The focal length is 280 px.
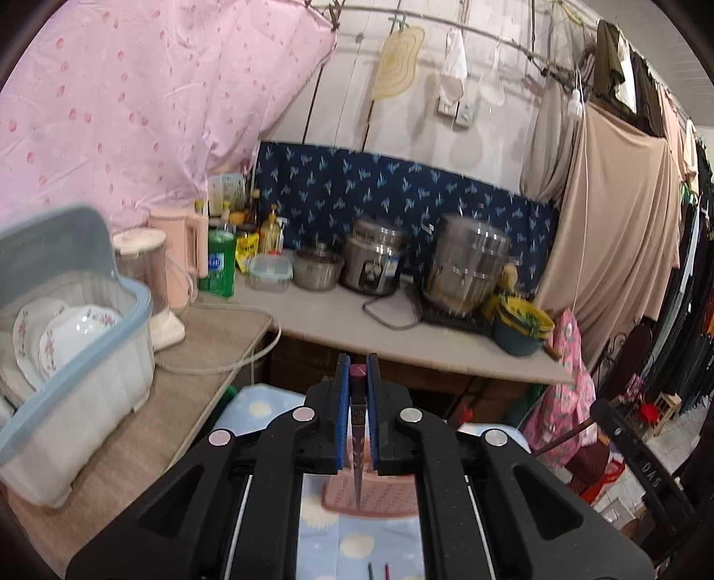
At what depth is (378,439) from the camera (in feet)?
0.229

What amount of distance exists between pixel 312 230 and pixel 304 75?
0.759m

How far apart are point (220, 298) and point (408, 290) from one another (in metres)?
0.752

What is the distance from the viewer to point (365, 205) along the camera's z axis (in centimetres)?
115.3

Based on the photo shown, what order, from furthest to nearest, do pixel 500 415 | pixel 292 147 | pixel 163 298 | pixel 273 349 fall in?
pixel 292 147 > pixel 500 415 > pixel 273 349 > pixel 163 298

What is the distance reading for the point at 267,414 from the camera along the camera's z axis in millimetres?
484

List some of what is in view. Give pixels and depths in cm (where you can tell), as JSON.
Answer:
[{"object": "back counter", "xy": [402, 330], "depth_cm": 84.4}, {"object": "pink perforated utensil basket", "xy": [371, 495], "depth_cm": 29.3}, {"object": "rice cooker", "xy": [373, 263], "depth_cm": 95.1}, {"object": "red chopstick", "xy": [387, 571]}, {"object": "dark chopstick", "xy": [357, 428]}]

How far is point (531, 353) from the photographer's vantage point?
83.4cm

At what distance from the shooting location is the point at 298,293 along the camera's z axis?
35.98 inches

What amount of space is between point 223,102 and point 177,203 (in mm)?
402

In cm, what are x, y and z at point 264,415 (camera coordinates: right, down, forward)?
(-18.4, 24.9, 48.0)

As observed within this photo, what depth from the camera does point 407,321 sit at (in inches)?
35.32

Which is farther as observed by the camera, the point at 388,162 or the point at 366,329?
the point at 388,162

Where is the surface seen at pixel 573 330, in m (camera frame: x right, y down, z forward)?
(0.971, 0.187, 0.950)

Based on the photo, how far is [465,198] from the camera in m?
1.090

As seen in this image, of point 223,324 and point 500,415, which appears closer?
point 223,324

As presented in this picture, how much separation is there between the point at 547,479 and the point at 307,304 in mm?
846

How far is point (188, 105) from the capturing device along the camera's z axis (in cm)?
53.7
